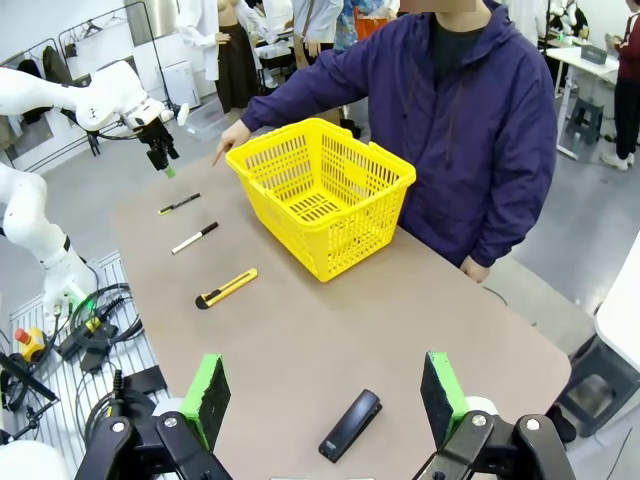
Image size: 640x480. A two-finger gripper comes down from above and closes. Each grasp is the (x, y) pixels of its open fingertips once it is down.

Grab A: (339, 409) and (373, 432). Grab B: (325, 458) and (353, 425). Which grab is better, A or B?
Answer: A

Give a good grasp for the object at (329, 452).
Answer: [[336, 418], [364, 439]]

